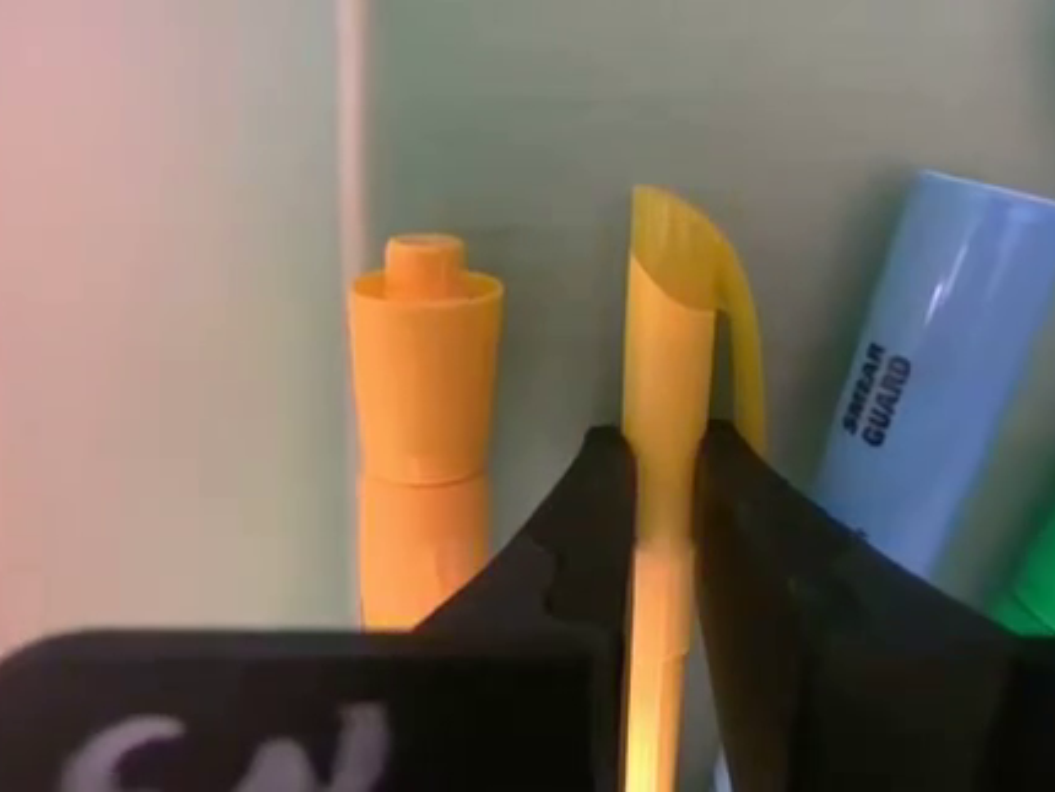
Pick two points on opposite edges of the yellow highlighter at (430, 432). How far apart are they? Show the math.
Real size ≈ 1.5 cm
Edge pixels: (359, 432), (489, 432)
Size in the image = 489 − 359 = 130 px
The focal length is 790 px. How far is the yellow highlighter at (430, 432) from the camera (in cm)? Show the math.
Depth = focal length × real size / size in the image = 790 × 1.5 / 130 = 9.1 cm
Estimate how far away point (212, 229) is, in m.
0.093
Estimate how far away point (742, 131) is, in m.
0.090
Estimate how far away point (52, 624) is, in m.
0.110
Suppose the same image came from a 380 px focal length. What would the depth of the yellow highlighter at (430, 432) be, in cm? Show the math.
Depth = focal length × real size / size in the image = 380 × 1.5 / 130 = 4.4 cm
